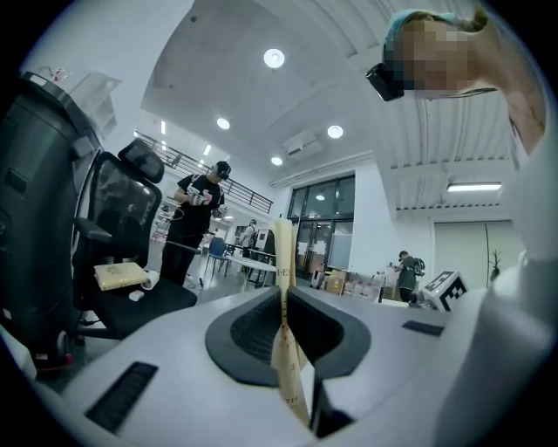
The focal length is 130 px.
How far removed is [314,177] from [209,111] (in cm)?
516.5

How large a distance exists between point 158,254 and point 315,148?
613.5 centimetres

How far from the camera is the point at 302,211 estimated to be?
6.033 m

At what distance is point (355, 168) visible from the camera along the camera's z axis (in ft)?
14.431

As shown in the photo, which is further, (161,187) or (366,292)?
(161,187)

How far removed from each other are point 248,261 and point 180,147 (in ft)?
21.204

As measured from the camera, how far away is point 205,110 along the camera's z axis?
12.491 feet

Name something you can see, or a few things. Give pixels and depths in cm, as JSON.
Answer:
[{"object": "flat beige paper strip", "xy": [283, 253], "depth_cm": 11.0}]

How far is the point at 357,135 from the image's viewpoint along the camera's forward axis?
3.777m

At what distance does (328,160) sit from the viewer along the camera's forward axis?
16.563 ft

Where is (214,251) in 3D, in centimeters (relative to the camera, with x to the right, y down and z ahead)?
(-139.2, 58.6, 260.3)

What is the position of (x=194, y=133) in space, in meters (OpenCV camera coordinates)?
(-3.815, -4.065, 4.653)

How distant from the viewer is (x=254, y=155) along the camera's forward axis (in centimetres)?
584.5

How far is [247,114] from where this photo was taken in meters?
4.049

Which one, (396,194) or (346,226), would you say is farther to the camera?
(346,226)

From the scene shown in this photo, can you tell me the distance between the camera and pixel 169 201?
404.5cm

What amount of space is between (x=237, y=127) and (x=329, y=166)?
4079 mm

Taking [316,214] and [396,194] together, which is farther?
[316,214]
